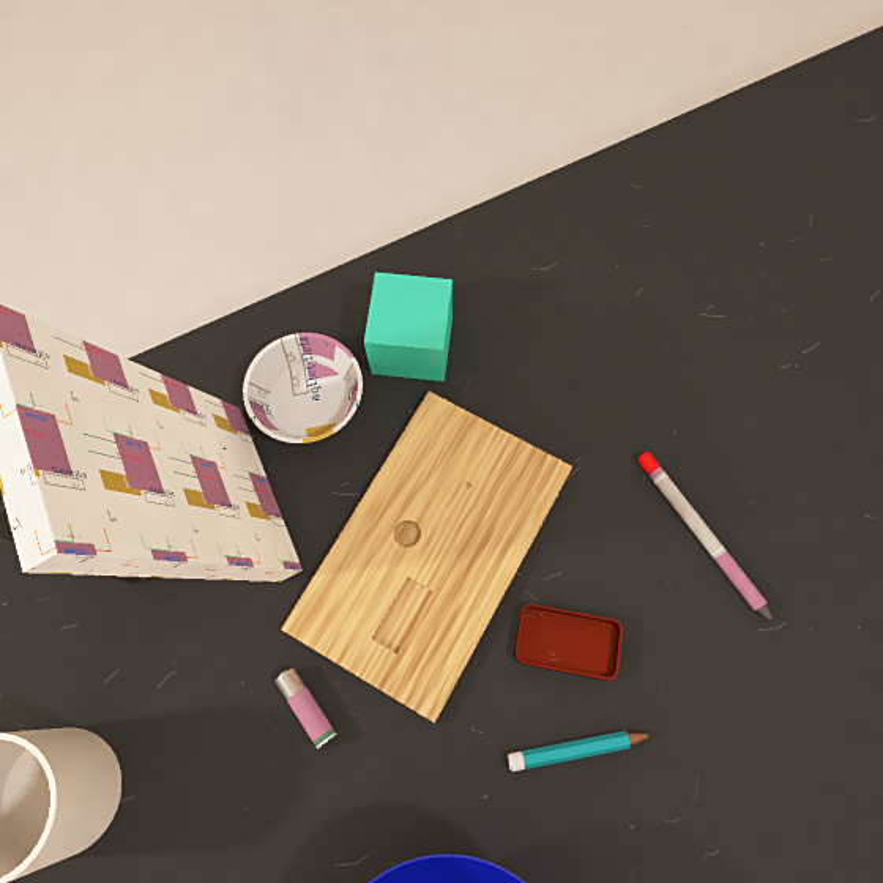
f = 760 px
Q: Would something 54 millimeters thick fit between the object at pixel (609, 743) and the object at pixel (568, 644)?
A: nope
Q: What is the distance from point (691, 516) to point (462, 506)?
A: 154 millimeters
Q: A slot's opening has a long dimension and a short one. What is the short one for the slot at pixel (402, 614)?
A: 19 millimeters
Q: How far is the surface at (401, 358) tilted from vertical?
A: 0°
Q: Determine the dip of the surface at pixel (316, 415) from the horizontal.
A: 0°
